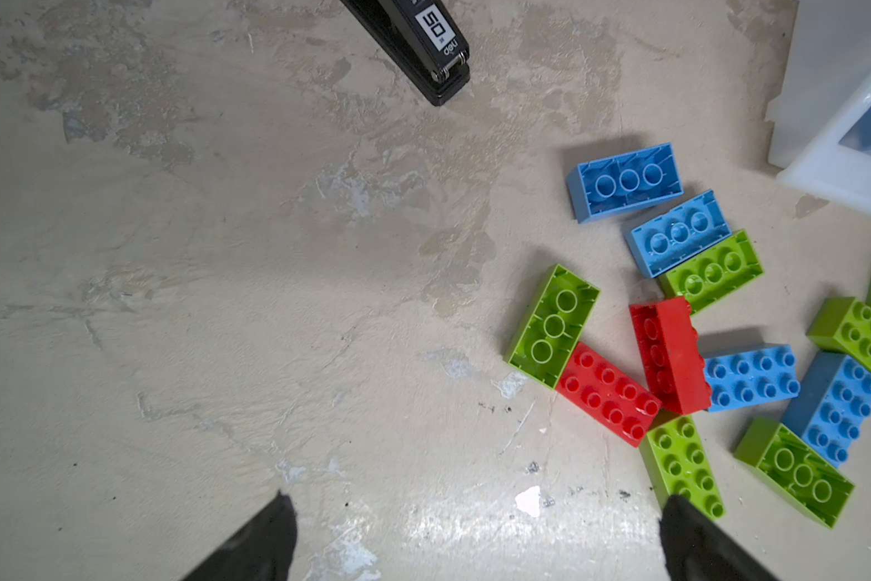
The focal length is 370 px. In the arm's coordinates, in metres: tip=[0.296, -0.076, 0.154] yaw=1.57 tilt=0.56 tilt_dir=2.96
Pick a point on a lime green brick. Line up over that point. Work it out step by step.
Lime green brick: pixel (778, 456)
Where the gripper would land: (449, 405)
Error right in the picture ~ 0.213 m
Error up in the picture ~ -0.034 m
Picture right, in the arm's axes = (cos(yaw), sin(yaw)) = (cos(1.57), sin(1.57)) = (0.001, 1.000)
Picture up, in the arm's axes = (-sin(yaw), cos(yaw)) = (-1.000, 0.001)
Move = error right * picture right + error up * picture up = 0.213 * (0.001, 1.000) + (-0.034) * (-1.000, 0.001) = (0.034, 0.213) m
Goal = tip + move = (0.296, -0.076) + (0.034, 0.213) = (0.330, 0.137) m
Distance to move = sqrt(0.034**2 + 0.213**2) = 0.216 m
Lined up before moving (within 0.02 m)? 0.216 >= 0.02, so no
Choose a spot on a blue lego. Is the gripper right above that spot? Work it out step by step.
Blue lego: pixel (826, 414)
Where the gripper would land: (449, 405)
Error right in the picture ~ 0.241 m
Error up in the picture ~ -0.008 m
Picture right, in the arm's axes = (cos(yaw), sin(yaw)) = (cos(1.57), sin(1.57)) = (0.001, 1.000)
Picture up, in the arm's axes = (-sin(yaw), cos(yaw)) = (-1.000, 0.001)
Move = error right * picture right + error up * picture up = 0.241 * (0.001, 1.000) + (-0.008) * (-1.000, 0.001) = (0.008, 0.241) m
Goal = tip + move = (0.296, -0.076) + (0.008, 0.241) = (0.304, 0.165) m
Distance to move = sqrt(0.008**2 + 0.241**2) = 0.241 m
Lined up (within 0.02 m)? 0.241 >= 0.02, so no
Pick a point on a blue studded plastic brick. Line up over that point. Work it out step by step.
Blue studded plastic brick: pixel (689, 229)
Where the gripper would land: (449, 405)
Error right in the picture ~ 0.159 m
Error up in the picture ~ 0.106 m
Picture right, in the arm's axes = (cos(yaw), sin(yaw)) = (cos(1.57), sin(1.57)) = (0.001, 1.000)
Picture up, in the arm's axes = (-sin(yaw), cos(yaw)) = (-1.000, 0.001)
Move = error right * picture right + error up * picture up = 0.159 * (0.001, 1.000) + 0.106 * (-1.000, 0.001) = (-0.106, 0.159) m
Goal = tip + move = (0.296, -0.076) + (-0.106, 0.159) = (0.190, 0.083) m
Distance to move = sqrt((-0.106)**2 + 0.159**2) = 0.191 m
Lined up before moving (within 0.02 m)? 0.191 >= 0.02, so no
